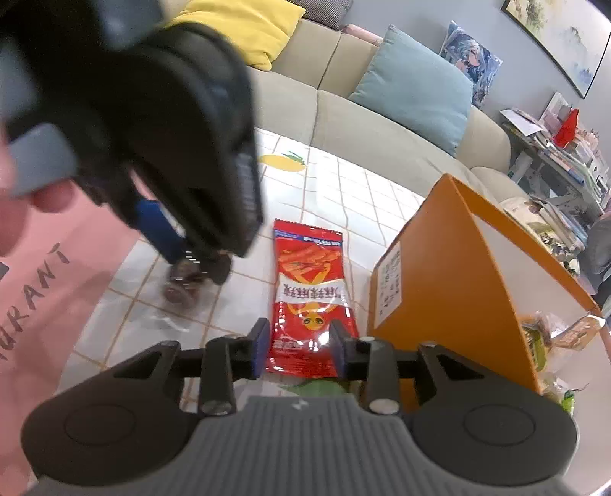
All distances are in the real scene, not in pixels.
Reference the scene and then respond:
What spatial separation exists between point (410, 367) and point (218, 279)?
11.1cm

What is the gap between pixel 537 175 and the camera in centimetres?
106.9

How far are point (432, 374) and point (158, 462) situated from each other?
0.228 feet

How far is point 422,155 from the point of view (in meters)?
0.64

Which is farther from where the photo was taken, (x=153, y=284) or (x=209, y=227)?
(x=153, y=284)

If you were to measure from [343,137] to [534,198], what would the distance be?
0.85 meters

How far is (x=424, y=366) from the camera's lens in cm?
7.5

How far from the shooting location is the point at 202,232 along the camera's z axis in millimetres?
117

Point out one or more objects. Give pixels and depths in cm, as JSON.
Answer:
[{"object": "orange cardboard box", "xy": [451, 290], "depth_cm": 12.4}, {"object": "beige sofa", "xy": [382, 126], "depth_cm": 71.6}]

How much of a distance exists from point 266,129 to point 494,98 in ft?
4.37

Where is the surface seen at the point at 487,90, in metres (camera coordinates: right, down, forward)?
(0.881, -0.797, 0.976)

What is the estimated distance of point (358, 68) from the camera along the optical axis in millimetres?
901

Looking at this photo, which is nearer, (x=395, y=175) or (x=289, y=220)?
(x=289, y=220)

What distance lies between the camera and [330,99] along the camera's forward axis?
76.7 cm

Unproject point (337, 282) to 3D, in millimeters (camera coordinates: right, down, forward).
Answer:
(26, 17, 205)

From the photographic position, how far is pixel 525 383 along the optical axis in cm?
6.1

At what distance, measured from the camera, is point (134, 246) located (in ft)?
0.58

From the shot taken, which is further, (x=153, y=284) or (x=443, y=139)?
(x=443, y=139)
